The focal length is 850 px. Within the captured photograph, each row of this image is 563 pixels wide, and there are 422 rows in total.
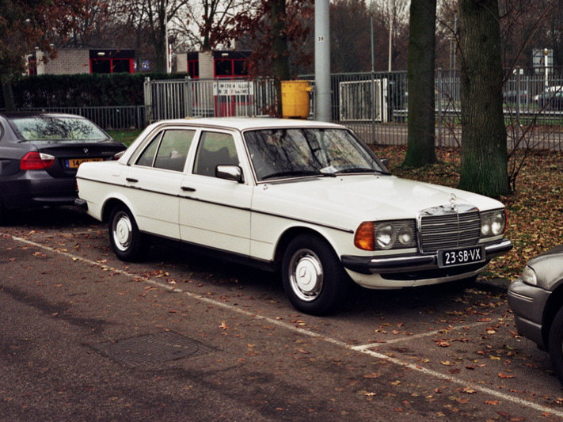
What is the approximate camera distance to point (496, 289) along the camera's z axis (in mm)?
8357

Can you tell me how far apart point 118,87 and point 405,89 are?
53.6 feet

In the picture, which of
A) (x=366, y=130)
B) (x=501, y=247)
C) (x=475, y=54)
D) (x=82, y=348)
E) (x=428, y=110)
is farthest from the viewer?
(x=366, y=130)

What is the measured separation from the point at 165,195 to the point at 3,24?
17.2 metres

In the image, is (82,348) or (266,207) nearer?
(82,348)

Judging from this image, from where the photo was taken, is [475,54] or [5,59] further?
[5,59]

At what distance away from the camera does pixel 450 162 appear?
1743cm

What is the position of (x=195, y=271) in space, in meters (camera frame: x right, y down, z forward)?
(-0.93, 0.66, 9.27)

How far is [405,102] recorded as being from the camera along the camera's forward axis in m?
22.0

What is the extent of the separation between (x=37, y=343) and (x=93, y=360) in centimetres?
66

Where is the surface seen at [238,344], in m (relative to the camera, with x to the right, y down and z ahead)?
(-0.33, 1.01, 6.48)

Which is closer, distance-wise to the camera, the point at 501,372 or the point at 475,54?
the point at 501,372

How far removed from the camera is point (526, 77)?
19.9m

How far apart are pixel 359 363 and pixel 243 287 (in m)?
2.75

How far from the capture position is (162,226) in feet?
29.6

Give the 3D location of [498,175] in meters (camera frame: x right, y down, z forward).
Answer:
(3.20, -0.53, 12.52)

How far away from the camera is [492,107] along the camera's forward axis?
12.2 metres

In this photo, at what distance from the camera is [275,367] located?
5896mm

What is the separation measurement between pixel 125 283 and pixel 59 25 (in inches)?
871

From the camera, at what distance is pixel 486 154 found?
40.8ft

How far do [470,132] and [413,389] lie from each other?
25.0 ft

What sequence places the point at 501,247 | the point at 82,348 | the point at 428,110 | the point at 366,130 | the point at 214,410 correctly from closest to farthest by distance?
1. the point at 214,410
2. the point at 82,348
3. the point at 501,247
4. the point at 428,110
5. the point at 366,130

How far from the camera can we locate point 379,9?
72.7m
